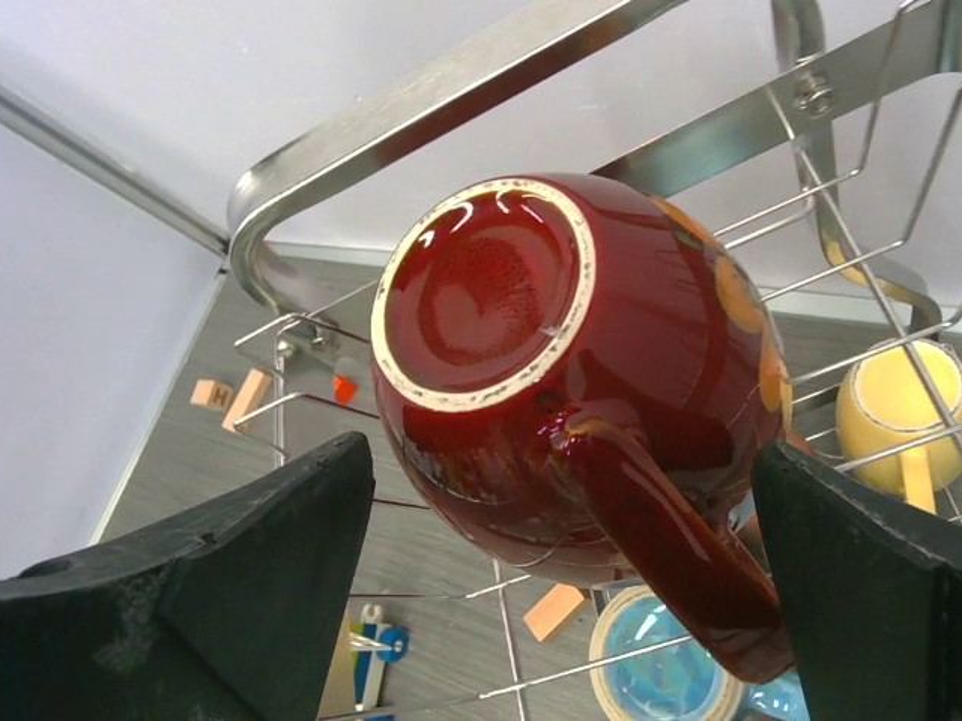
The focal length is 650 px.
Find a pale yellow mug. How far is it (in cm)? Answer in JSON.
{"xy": [884, 412], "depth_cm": 34.8}
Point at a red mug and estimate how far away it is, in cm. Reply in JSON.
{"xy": [583, 391], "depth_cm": 12.4}
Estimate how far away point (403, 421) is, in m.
0.138
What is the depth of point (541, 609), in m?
0.517
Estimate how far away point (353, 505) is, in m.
0.135
